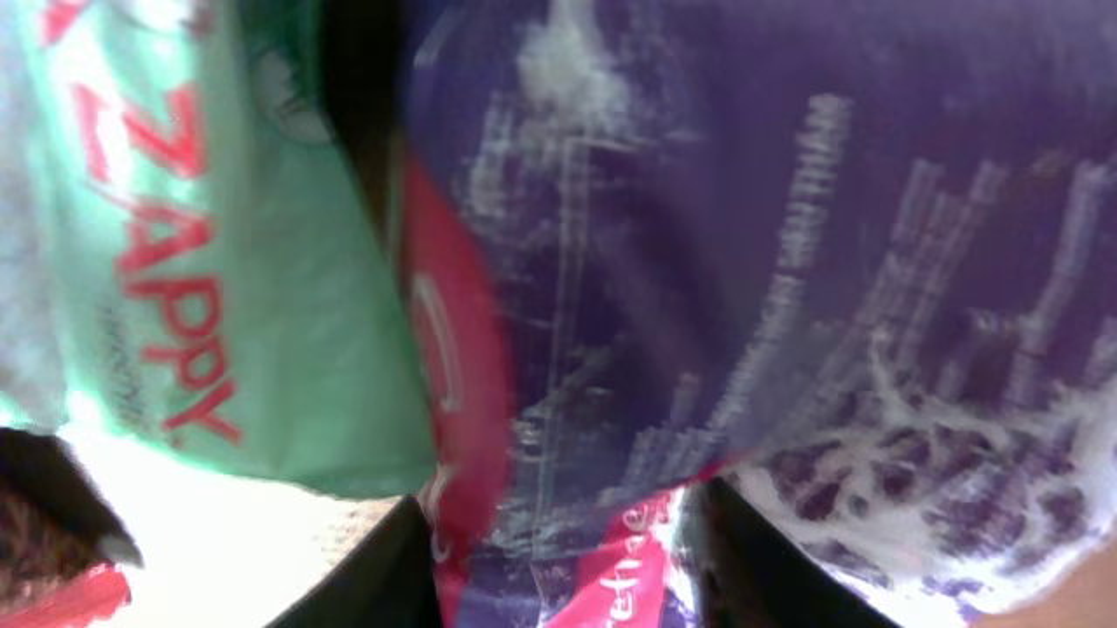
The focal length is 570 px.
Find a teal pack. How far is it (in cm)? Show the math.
Position in the image: (234, 334)
Endpoints: (54, 271), (365, 222)
Apparent size = sqrt((365 - 54)^2 + (271 - 222)^2) = 315 px
Physical size ≈ 3.4 cm
Distance = focal length * physical size / apparent size = 570 * 3.4 / 315 = 6.2 cm
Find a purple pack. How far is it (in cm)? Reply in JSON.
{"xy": [761, 220], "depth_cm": 6.4}
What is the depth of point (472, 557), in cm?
7.6
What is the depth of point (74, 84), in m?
0.053
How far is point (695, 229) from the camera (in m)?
0.061
